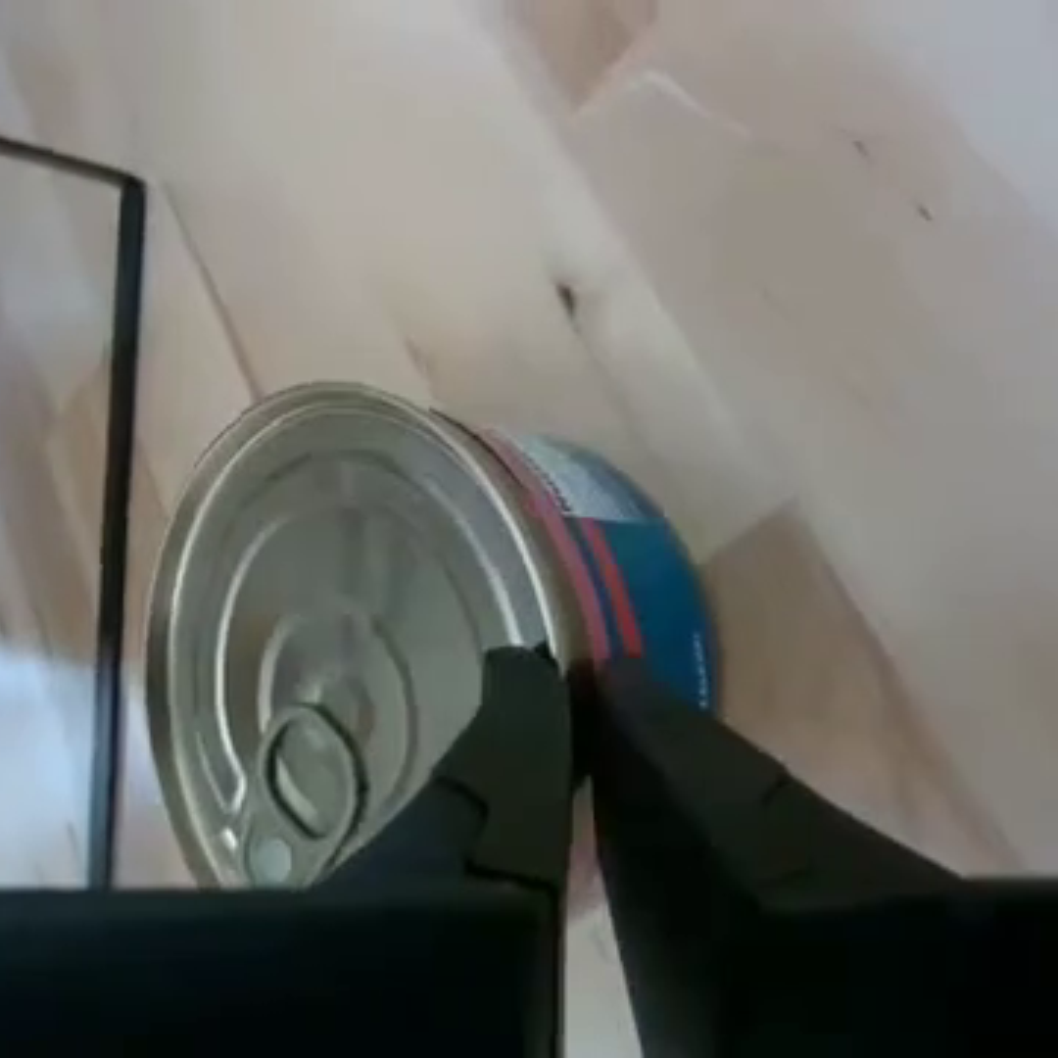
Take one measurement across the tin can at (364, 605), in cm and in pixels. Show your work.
Actual size ≈ 7.7 cm
Opposite edges: (149, 700), (636, 487)
Size in the image = √((636 − 149)² + (700 − 487)²) = 532 px
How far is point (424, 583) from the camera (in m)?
0.110
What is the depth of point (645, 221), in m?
0.124
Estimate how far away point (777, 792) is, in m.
0.071
